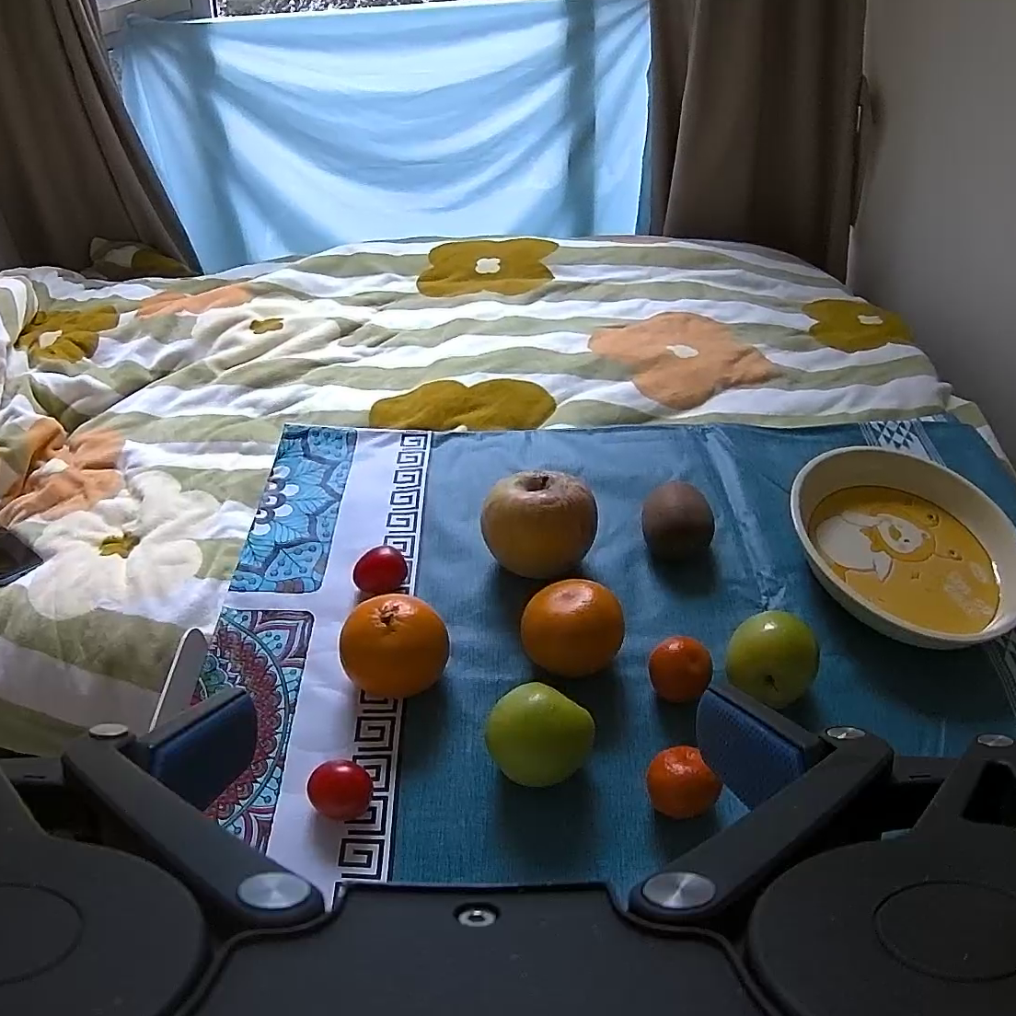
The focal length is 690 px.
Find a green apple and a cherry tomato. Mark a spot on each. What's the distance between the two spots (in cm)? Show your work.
Green apple: at (536, 733), depth ≈ 31.1 cm
Cherry tomato: at (338, 790), depth ≈ 31.3 cm
Offset across the image ≈ 10.0 cm
Depth offset = 31.3 - 31.1 = 0.2 cm
Straight-line distance = √(offset across the image² + depth offset²) = √(10.0² + 0.2²) = 10.0 cm
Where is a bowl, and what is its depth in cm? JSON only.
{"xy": [848, 467], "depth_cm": 47.4}
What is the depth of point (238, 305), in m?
1.164
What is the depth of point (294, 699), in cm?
37.8
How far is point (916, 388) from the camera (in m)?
0.875
